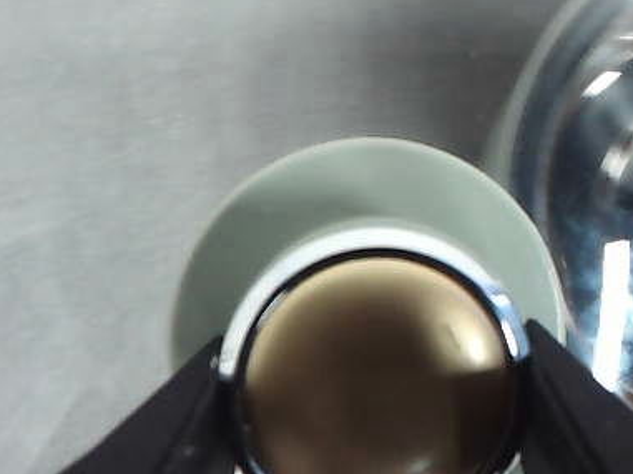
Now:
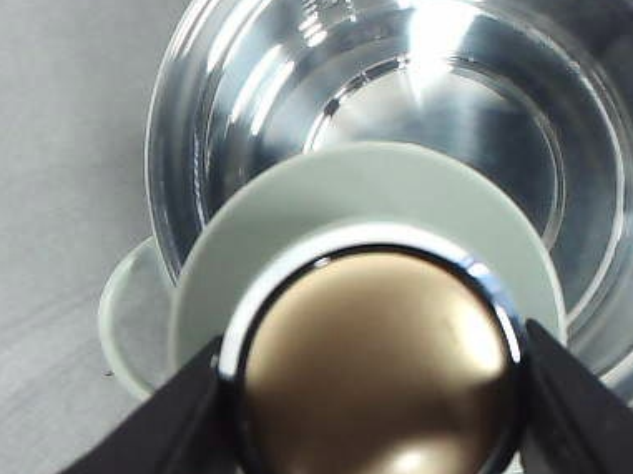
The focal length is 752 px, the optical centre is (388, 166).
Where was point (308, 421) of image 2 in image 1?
moved
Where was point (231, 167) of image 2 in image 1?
[556, 156]
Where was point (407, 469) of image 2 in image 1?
moved
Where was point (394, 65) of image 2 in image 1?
out of view
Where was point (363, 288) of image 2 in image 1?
moved
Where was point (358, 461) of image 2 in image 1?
moved
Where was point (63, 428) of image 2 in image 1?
hidden
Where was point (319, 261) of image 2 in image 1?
moved
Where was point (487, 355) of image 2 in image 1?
moved
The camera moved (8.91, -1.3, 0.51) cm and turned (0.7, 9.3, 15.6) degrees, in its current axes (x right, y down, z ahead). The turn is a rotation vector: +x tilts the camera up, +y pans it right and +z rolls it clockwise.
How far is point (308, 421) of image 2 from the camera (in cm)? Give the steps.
Match in image 1: it moved, so can't triangulate
Depth by eye: about 10.4 cm
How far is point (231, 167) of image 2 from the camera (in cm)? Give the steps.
Match in image 1: (556, 156)
Lens distortion: small
Without the rotation = (556, 156) rotated by (-0.7, -9.3, -15.6) degrees = (425, 138)
Disparity in x = 425 - 231 = 194 px
Pixels from centre = 425 - 388 = 37 px
Depth = (focal length * move right - pixels from centre * move ahead) / disparity = (752 * 8.91 - 37 * 0.51) / 194 = (6700.32 - 18.87) / 194 = 6681.45 / 194 = 34.4 cm
